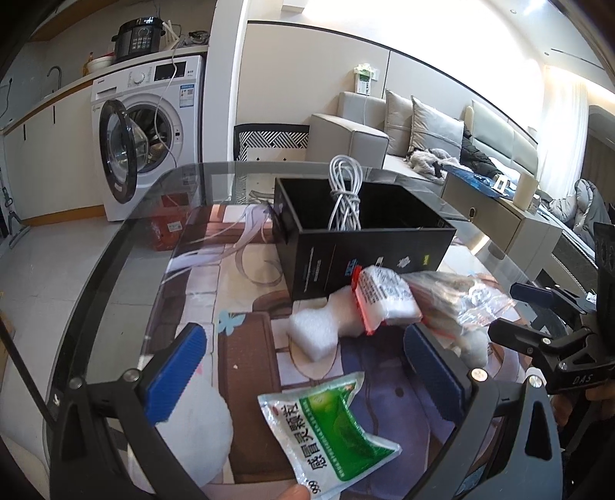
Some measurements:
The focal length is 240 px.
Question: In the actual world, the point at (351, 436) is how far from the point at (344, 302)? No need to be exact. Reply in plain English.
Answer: A straight line from the point at (351, 436) to the point at (344, 302) would be 11 centimeters long.

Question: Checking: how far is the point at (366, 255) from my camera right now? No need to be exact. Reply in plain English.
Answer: The depth of the point at (366, 255) is 20 centimeters.

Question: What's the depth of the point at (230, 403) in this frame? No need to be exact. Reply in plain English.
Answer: The range from the camera to the point at (230, 403) is 13 centimeters.

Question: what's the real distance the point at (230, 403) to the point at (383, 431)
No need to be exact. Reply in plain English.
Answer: Measured point to point, the point at (230, 403) and the point at (383, 431) are 11 centimeters apart.

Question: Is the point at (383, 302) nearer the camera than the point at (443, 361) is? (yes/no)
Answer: no

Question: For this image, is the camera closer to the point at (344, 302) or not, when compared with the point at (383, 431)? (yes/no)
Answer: no

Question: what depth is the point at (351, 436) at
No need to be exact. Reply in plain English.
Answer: The distance between the lens and the point at (351, 436) is 11 centimeters.

